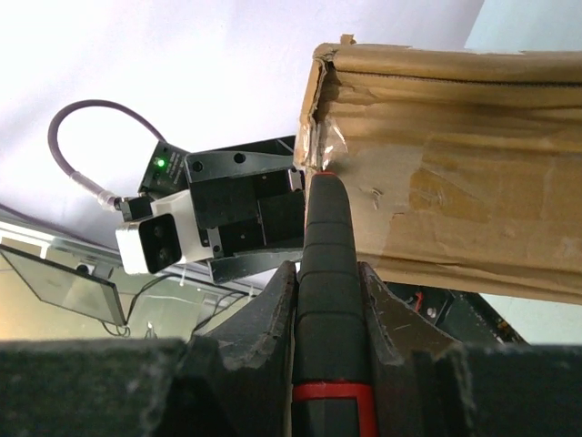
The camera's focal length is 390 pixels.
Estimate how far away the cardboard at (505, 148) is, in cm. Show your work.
True span ~ 12.1 cm
Endpoints: (499, 293), (509, 54)
Span in the image = sqrt((509 - 499)**2 + (293 - 54)**2) = 239 px
Depth = focal length * true span / span in the image = 390 * 12.1 / 239 = 19.7 cm
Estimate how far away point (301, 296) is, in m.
0.119
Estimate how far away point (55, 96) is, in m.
0.747
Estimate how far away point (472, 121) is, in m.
0.197
